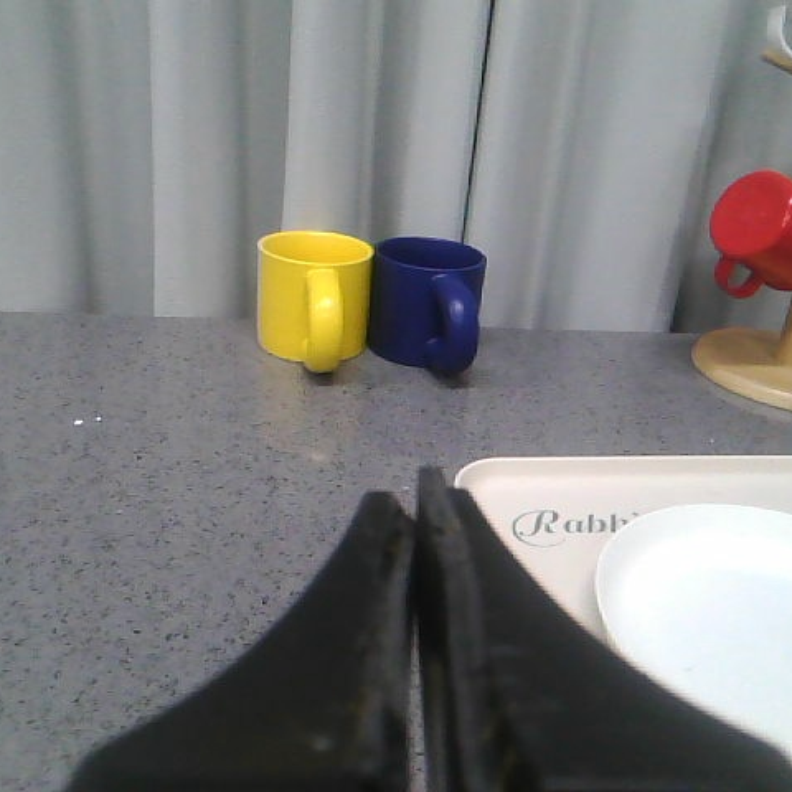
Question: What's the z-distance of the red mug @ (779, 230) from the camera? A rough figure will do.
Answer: Approx. 55 centimeters

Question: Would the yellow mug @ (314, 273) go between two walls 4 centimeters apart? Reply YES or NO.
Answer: NO

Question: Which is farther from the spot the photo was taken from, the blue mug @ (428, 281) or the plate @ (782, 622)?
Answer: The blue mug

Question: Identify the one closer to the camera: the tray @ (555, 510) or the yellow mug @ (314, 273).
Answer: The tray

